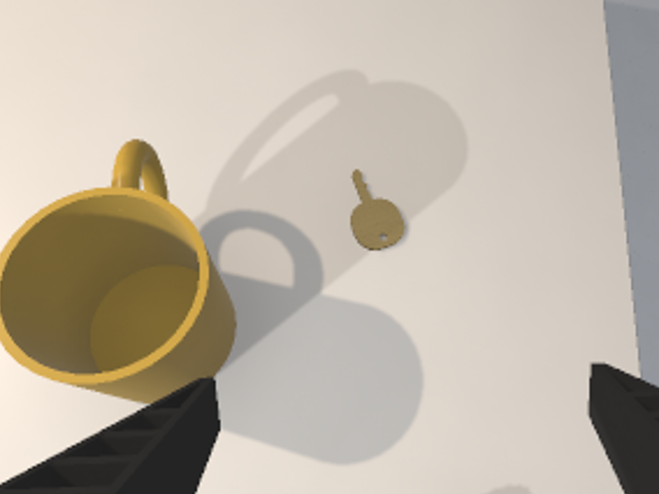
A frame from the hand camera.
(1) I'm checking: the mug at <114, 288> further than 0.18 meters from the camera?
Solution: yes
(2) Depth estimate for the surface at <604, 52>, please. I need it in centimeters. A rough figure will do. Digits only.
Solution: 36
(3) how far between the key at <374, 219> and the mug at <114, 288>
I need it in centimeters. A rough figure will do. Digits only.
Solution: 13
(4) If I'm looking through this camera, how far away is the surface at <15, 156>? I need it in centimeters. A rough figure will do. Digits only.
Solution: 31
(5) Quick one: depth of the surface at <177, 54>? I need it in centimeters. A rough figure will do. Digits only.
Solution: 34
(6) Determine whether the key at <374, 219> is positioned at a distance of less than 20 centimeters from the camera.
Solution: no
